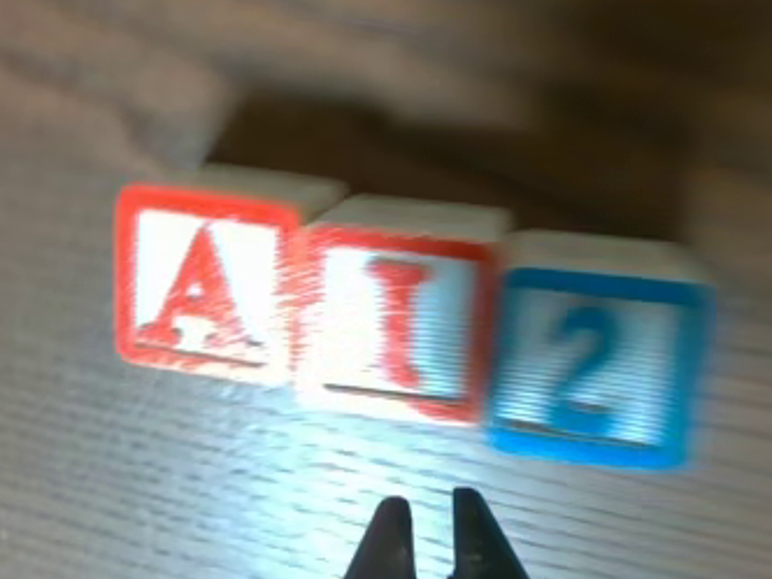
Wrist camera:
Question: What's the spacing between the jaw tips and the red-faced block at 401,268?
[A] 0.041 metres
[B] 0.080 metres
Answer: A

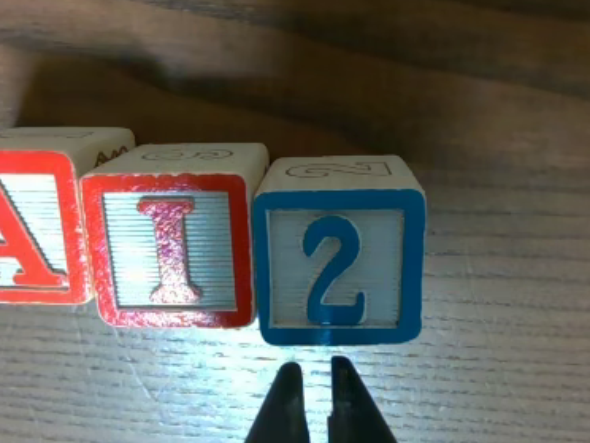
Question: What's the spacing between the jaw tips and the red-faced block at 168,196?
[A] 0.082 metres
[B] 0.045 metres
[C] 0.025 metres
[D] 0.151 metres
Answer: B

